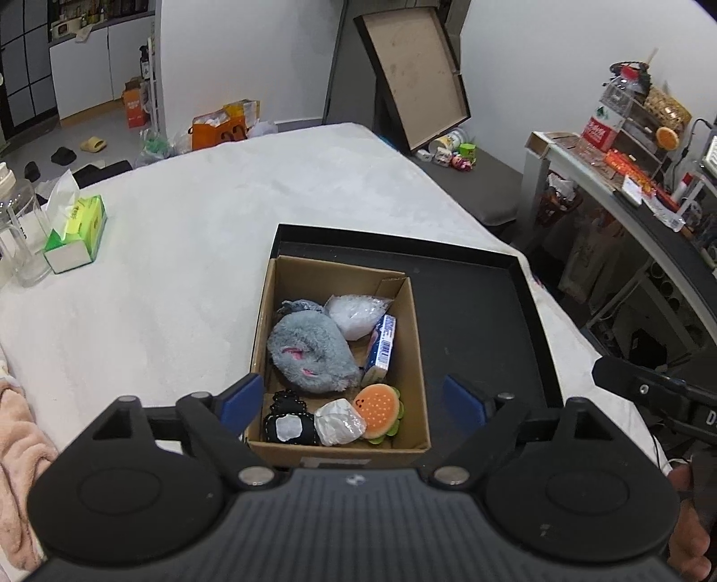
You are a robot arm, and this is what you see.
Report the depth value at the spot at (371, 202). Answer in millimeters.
615
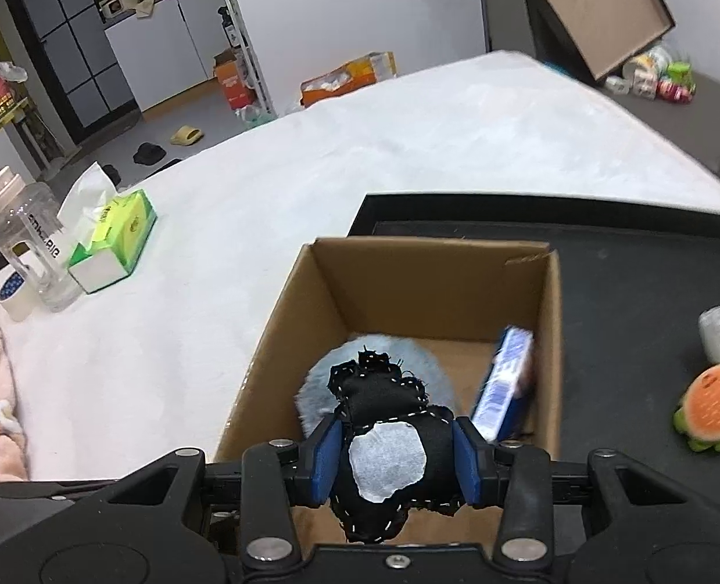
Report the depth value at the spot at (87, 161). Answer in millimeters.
2259
